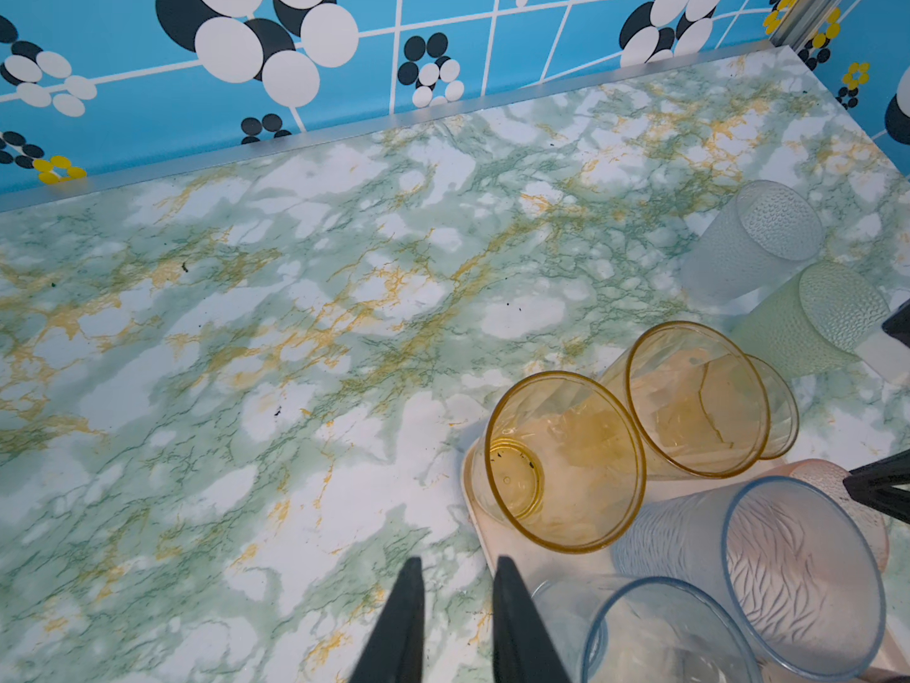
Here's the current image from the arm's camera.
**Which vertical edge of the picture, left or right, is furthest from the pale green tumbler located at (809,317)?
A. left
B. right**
A

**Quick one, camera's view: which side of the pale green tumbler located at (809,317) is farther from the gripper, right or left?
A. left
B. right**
B

